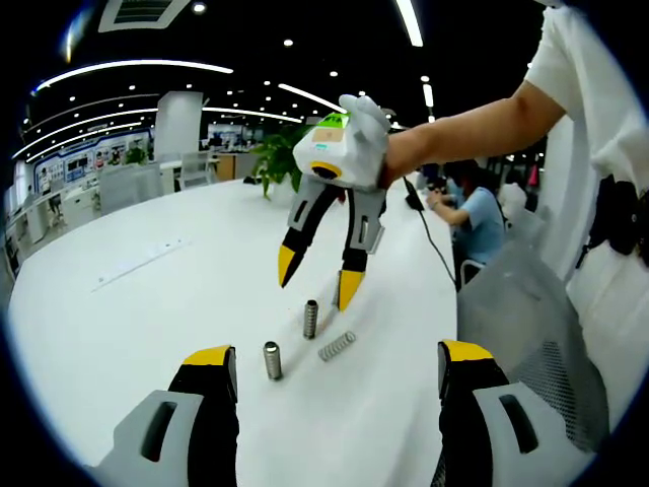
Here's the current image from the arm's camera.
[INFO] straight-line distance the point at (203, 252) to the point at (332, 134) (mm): 394
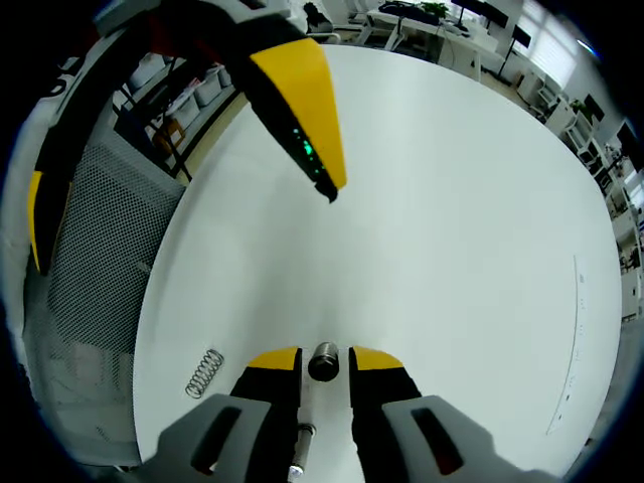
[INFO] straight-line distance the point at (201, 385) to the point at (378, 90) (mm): 431
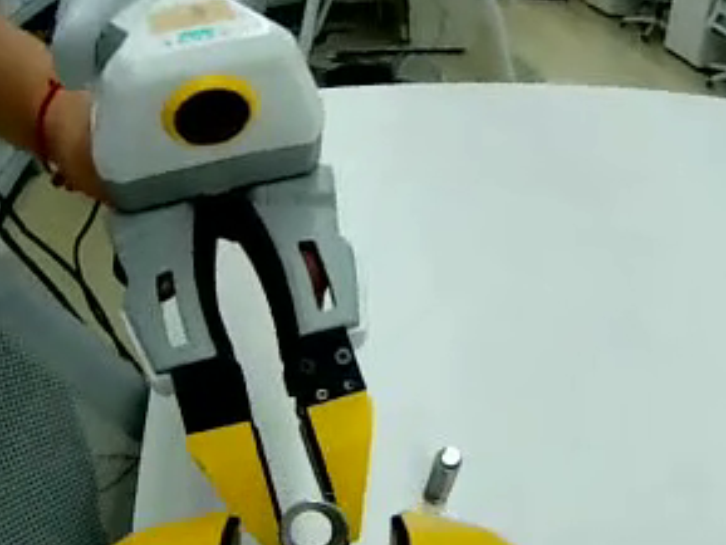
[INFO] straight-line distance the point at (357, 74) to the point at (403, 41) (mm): 1192
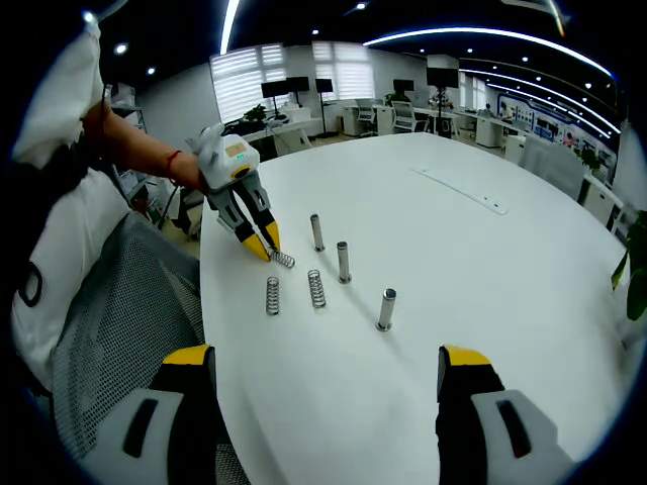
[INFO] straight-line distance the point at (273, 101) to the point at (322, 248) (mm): 4815
